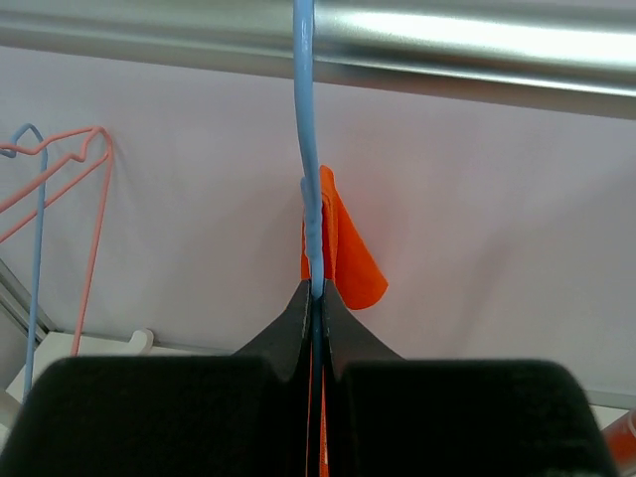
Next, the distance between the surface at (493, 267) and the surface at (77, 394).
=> Around 46.1 centimetres
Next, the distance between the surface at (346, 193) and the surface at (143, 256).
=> Around 28.4 centimetres
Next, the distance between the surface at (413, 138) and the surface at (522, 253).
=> Around 18.9 centimetres
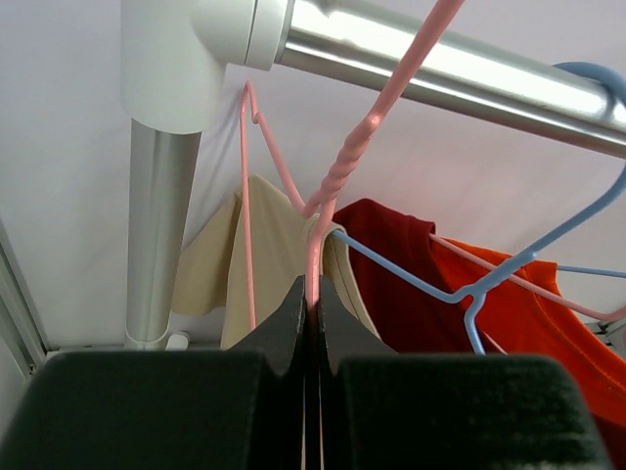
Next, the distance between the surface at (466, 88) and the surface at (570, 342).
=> Around 27.3 centimetres
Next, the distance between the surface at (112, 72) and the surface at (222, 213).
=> Around 15.4 centimetres
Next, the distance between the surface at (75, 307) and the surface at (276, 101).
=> Around 37.3 centimetres
